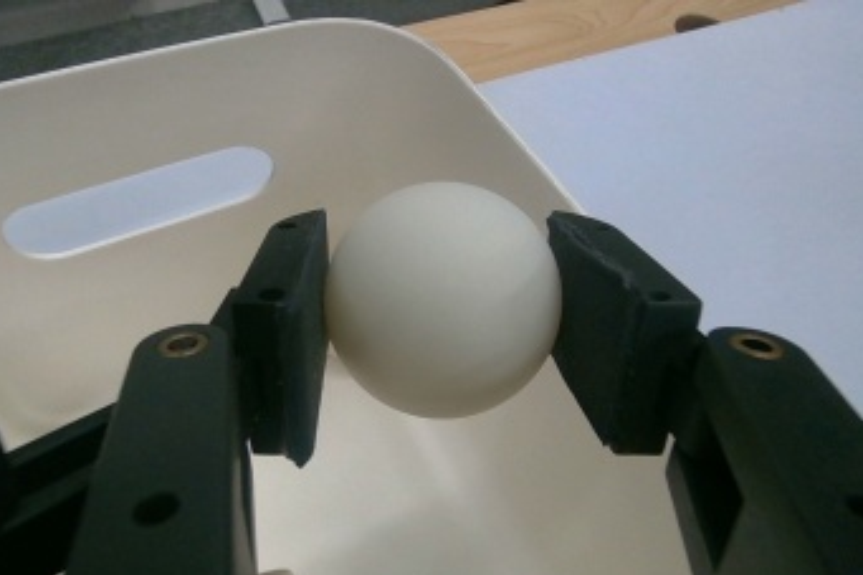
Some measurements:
narrower than 7 centimetres, the cream ball at <444, 300>? yes
What's the range from the camera to the white bin at <54, 140> (cm)? 14.7 centimetres
So how far away from us is the cream ball at <444, 300> in this picture (cm)? 9.7 centimetres
